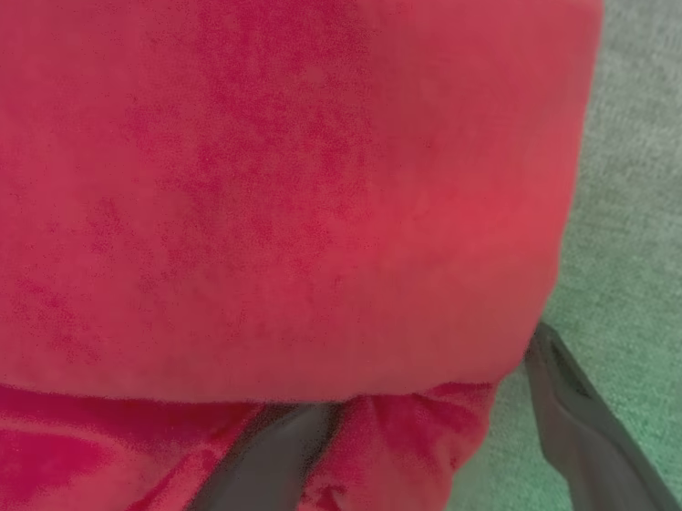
From the lens, the spot at pixel [664, 29] is about 8.0 cm away.
From the lens, the spot at pixel [620, 308] is about 8.4 cm away.
From the lens, the spot at pixel [611, 49] is about 8.3 cm away.
From the lens, the spot at pixel [217, 485] is about 6.8 cm away.
From the lens, the spot at pixel [527, 377] is about 8.8 cm away.
From the lens, the spot at pixel [608, 236] is about 8.4 cm away.
Along the camera's viewing axis, the spot at pixel [507, 509] is 9.3 cm out.
